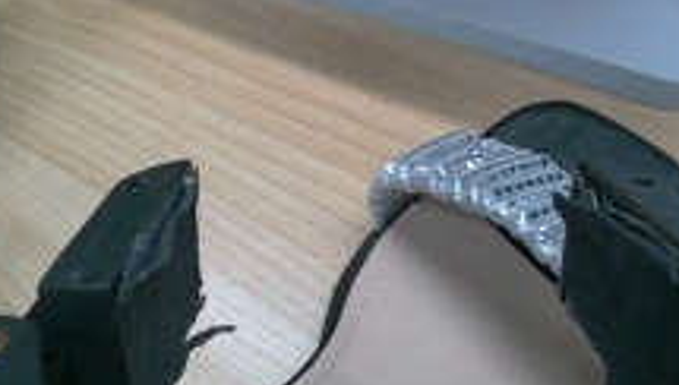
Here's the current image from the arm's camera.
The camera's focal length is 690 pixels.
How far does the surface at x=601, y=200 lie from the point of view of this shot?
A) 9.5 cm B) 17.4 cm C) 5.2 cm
A
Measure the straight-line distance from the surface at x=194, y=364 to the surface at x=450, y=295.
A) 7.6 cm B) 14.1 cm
A
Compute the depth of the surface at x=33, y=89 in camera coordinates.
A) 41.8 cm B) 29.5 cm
B
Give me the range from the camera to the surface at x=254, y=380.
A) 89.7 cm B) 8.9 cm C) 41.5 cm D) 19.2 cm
D
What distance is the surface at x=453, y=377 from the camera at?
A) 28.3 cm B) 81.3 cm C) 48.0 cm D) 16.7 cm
D
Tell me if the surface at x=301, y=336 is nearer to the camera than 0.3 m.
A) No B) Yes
B
